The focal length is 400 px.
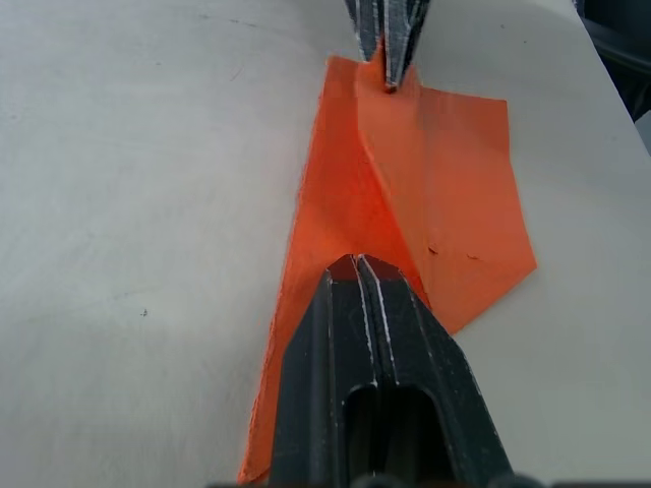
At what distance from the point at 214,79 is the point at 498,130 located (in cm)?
10.6

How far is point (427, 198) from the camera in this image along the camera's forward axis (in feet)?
0.389

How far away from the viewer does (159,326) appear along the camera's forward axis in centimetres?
9.1

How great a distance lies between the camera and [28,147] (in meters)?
0.112

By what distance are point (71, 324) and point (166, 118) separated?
0.230 ft

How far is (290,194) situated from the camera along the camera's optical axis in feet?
0.382

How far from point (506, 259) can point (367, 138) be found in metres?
0.054

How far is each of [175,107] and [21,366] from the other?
0.086 m

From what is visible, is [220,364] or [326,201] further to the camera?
[326,201]

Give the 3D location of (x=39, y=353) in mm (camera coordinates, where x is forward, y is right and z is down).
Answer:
(84, -61, 23)

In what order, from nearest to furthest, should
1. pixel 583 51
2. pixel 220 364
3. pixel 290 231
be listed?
pixel 220 364 → pixel 290 231 → pixel 583 51

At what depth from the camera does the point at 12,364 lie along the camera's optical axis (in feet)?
0.269

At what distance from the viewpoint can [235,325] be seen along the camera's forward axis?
0.094m

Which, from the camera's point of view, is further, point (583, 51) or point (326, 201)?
point (583, 51)

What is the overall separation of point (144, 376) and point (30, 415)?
21 mm

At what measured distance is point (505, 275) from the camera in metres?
0.112

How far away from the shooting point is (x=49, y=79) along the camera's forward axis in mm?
127

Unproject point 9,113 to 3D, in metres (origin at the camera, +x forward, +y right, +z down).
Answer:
(0.117, -0.094, -0.039)

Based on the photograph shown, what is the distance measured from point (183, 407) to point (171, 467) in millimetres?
11

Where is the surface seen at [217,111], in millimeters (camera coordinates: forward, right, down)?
(132, -36, -44)

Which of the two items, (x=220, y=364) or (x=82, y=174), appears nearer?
(x=220, y=364)

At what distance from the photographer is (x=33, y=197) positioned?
0.104 metres

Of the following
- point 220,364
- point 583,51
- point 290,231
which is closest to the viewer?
point 220,364
